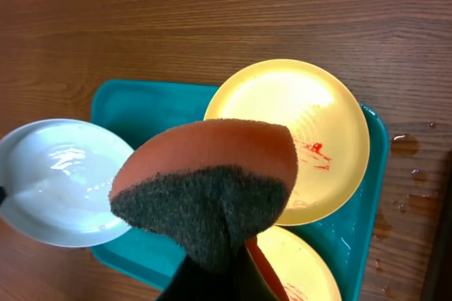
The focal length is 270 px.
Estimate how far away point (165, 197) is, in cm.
7.0
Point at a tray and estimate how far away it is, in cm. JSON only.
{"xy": [140, 108], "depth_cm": 40.9}
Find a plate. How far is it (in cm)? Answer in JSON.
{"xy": [283, 92], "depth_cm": 30.1}
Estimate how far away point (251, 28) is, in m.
0.334
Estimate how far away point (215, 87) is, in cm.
34.6
